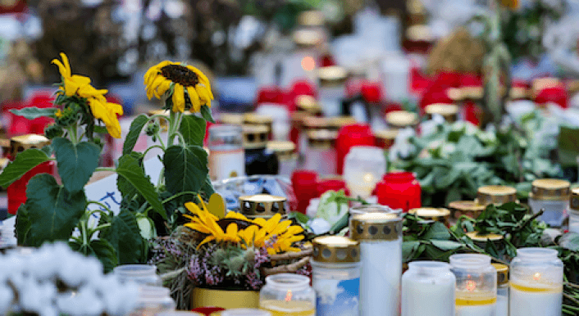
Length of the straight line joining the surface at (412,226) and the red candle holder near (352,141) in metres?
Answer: 0.63 meters
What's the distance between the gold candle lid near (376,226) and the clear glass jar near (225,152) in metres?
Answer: 0.49 meters
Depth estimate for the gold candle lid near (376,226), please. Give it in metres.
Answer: 1.44 meters
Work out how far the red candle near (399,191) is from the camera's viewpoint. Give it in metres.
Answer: 1.82 meters
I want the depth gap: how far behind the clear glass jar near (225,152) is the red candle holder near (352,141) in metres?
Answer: 0.37 meters
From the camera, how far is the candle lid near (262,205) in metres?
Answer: 1.57 meters
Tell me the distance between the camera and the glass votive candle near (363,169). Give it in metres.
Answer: 2.04 meters
